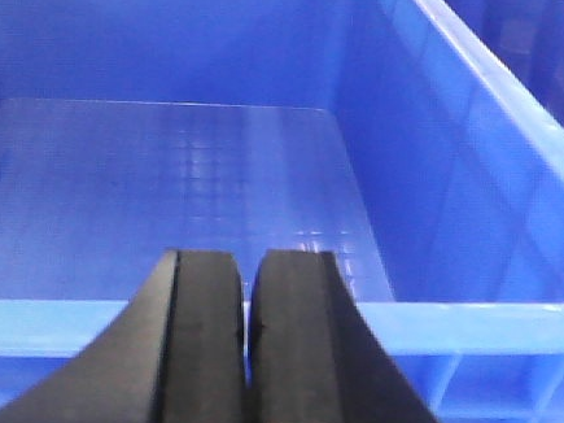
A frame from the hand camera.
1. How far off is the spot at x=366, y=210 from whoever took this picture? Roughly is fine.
46 cm
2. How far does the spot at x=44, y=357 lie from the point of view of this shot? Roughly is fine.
15 cm
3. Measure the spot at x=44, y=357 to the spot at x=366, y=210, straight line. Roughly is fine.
33 cm
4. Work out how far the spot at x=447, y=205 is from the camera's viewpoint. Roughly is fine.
31 cm
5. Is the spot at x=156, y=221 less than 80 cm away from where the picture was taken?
Yes
